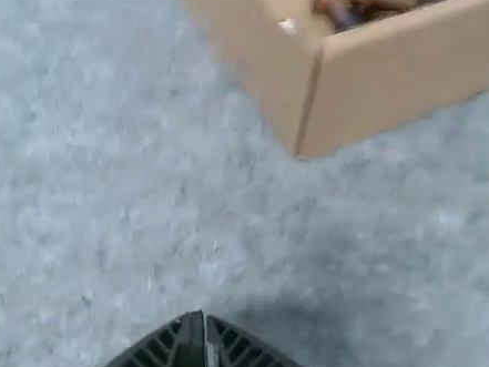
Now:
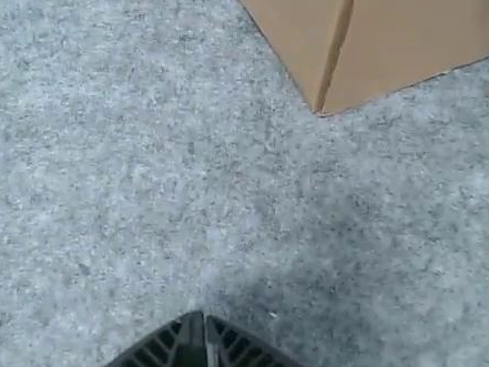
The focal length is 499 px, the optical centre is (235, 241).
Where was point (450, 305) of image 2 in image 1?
[423, 328]
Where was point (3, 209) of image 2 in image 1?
[12, 248]
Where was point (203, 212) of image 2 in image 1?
[195, 248]
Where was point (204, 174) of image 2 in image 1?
[196, 214]
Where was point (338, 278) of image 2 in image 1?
[320, 305]
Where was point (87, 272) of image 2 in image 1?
[89, 304]
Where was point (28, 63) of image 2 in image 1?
[34, 116]
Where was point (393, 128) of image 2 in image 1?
[364, 170]
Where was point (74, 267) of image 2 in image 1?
[77, 300]
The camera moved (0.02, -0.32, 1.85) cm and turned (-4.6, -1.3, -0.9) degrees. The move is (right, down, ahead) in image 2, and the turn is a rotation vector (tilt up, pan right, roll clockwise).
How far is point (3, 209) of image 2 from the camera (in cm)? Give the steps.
Match in image 1: (12, 248)
Lens distortion: small
Without the rotation = (12, 248) rotated by (4.6, 1.3, 0.9) degrees = (25, 205)
Shift in x = 25 - 3 = 22 px
Pixels from centre = 25 - 235 = -210 px
Depth = (focal length × move right - pixels from centre × move ahead) / shift = (499 × 0.02 - (-210) × 1.85) / 22 = (9.98 - (-388.5)) / 22 = 398.48 / 22 = 18.1 cm
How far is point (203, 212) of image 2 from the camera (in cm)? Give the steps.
Match in image 1: (195, 248)
Lens distortion: small
Without the rotation = (195, 248) rotated by (4.6, 1.3, 0.9) degrees = (207, 207)
Shift in y = 207 - 212 = -5 px, too small to triangulate
Depth ≈ 19.1 cm
